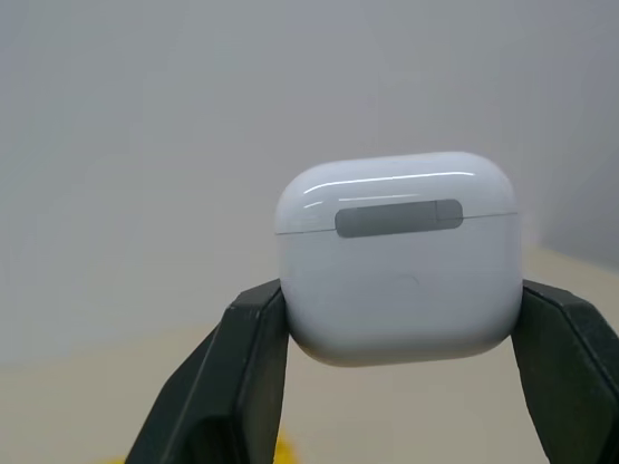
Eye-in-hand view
width of the white case at [399, 245] (inches)?
1.9 inches
Tell me the distance from the viewpoint to the white case at [399, 245]. In inches, please.
3.3 inches
